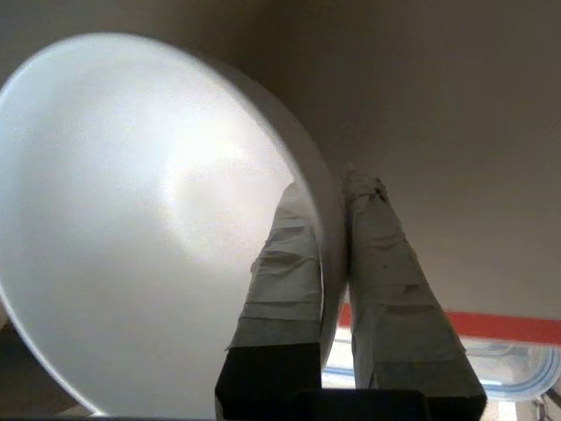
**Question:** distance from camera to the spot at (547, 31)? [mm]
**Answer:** about 149 mm

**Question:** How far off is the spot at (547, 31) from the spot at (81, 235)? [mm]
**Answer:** about 194 mm

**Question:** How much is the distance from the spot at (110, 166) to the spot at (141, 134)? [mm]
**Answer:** about 17 mm

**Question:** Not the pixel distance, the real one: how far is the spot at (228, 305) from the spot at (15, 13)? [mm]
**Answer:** about 199 mm

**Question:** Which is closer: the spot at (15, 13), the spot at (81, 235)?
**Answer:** the spot at (81, 235)

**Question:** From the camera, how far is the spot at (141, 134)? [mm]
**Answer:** about 150 mm

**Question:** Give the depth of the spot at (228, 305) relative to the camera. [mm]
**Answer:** about 158 mm

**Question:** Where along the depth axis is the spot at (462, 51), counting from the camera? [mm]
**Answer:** about 156 mm

